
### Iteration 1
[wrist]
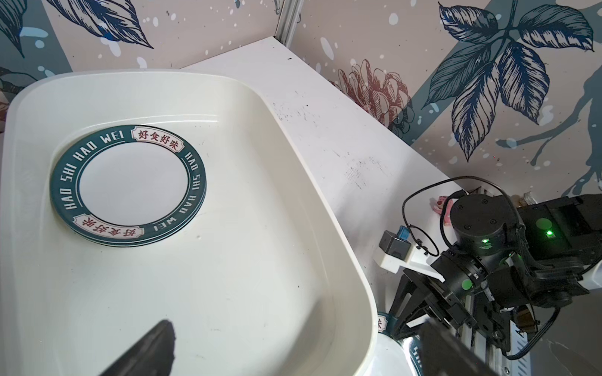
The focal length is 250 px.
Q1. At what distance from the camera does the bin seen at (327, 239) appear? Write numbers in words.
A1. three hundred sixty-three millimetres

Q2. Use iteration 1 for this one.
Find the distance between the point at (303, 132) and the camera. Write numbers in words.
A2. five hundred seventy-six millimetres

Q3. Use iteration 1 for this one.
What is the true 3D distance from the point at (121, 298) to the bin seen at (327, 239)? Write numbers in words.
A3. two hundred sixty-four millimetres


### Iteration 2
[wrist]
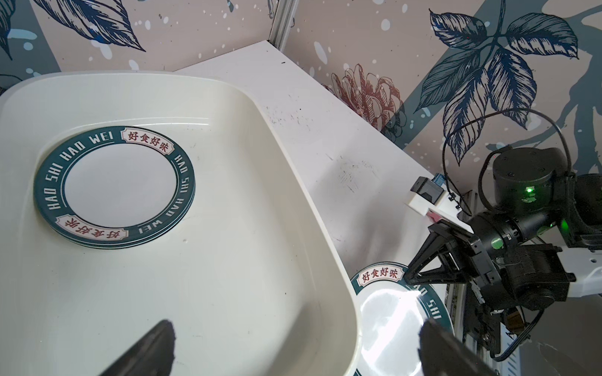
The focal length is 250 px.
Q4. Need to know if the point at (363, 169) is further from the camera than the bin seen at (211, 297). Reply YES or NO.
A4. YES

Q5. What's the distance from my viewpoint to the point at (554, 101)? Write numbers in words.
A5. five hundred forty-one millimetres

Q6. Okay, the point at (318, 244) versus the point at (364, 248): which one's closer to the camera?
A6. the point at (318, 244)

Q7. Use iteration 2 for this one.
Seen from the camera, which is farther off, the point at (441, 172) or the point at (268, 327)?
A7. the point at (441, 172)

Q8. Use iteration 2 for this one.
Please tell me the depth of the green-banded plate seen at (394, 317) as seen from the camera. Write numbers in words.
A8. three hundred seventy-five millimetres

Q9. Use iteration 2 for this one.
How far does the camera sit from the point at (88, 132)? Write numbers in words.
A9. three hundred fifty-six millimetres

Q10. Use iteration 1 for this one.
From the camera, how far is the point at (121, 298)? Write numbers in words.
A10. two hundred ninety-one millimetres

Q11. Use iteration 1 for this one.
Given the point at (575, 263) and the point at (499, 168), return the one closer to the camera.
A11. the point at (575, 263)

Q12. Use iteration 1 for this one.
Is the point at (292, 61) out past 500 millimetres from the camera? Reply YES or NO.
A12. YES

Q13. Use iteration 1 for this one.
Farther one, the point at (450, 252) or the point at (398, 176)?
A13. the point at (398, 176)

